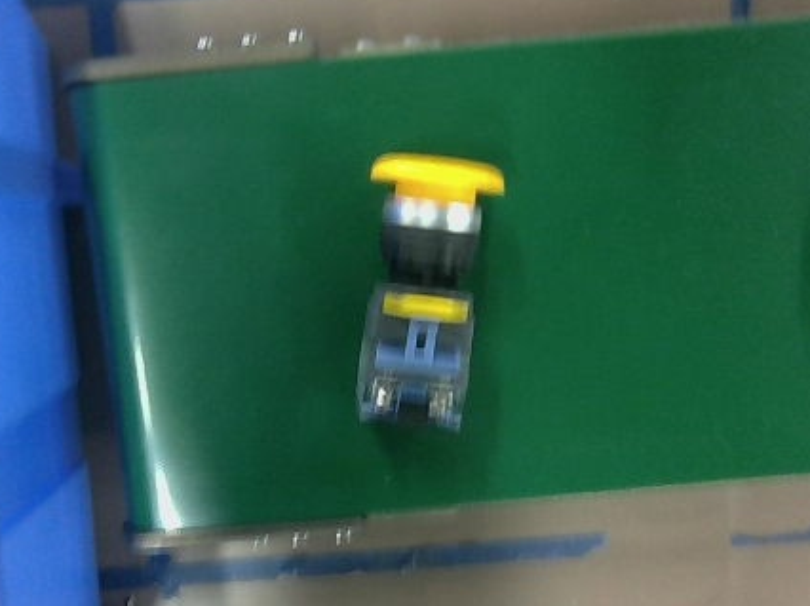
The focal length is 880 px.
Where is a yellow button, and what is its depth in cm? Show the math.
Position in the image: (424, 304)
Edge pixels: (383, 302), (470, 312)
Apparent span = √((470 − 383)² + (312 − 302)²) = 88 px
Real span ≈ 2.8 cm
Depth = focal length × real span / apparent span = 880 × 2.8 / 88 = 28.0 cm
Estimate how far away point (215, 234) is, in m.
0.300
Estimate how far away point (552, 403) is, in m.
0.306
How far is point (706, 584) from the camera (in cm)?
39.0
